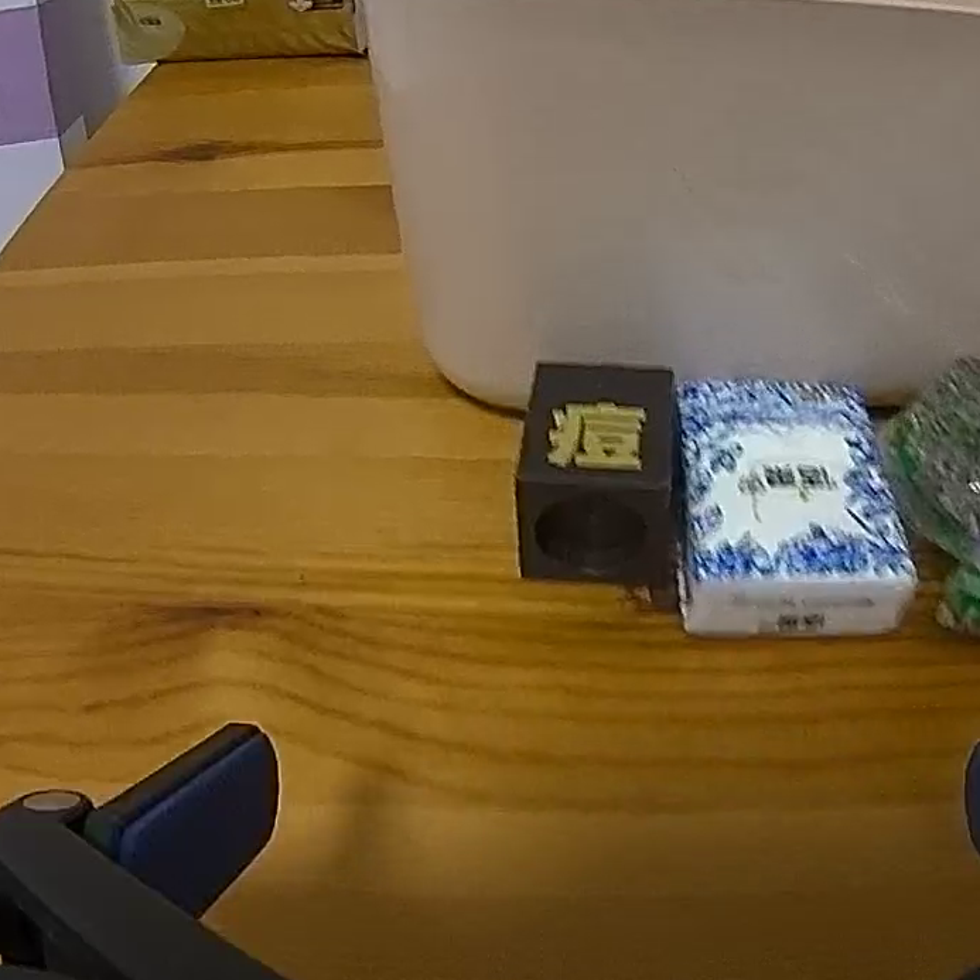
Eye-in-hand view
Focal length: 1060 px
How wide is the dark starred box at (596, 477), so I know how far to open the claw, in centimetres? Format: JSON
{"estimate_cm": 3.3}

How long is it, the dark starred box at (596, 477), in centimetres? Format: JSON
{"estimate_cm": 4.9}

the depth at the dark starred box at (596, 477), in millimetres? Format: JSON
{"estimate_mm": 217}

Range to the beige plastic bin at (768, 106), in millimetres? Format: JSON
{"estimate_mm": 206}

